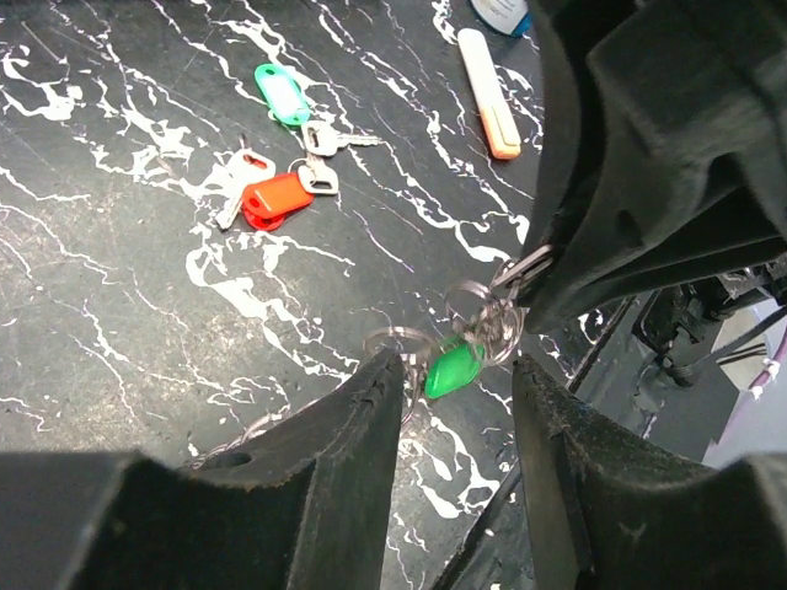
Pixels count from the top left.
Looking at this frame, how far are the fingertips from the blue-white jar? Roughly is fine. Use a full sentence.

From the fingertips, the distance to the blue-white jar comes to 16in.

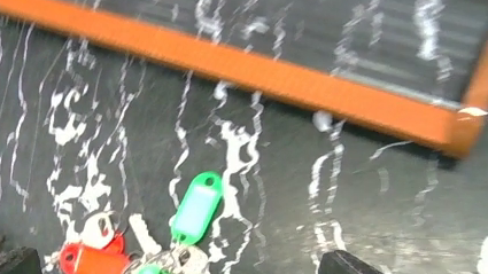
Looking at this frame, how far are the fingertips from the red key seen at [90, 264]? Roughly is fine. Use a full sentence.

From the fingertips, the distance to the red key seen at [90, 264] comes to 7in.

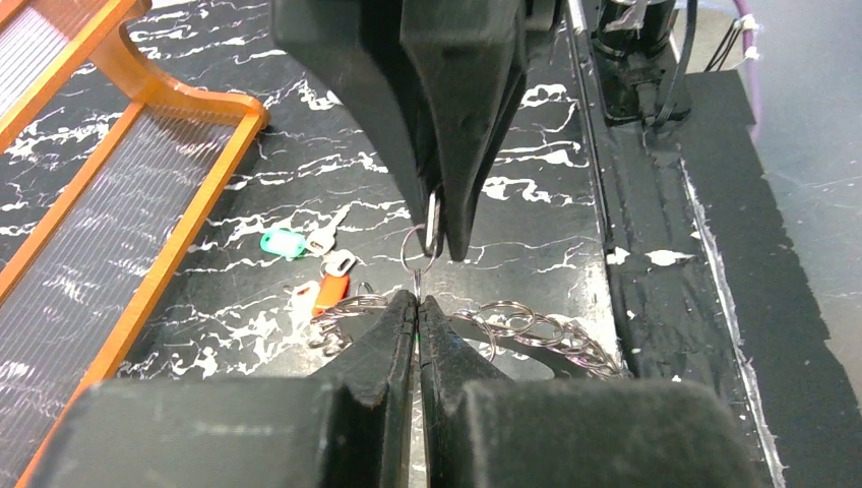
Looking at this frame, how far are the fingertips from the green key? Roughly is fine. Use a full sentence.

From the fingertips, the distance to the green key comes to 11in.

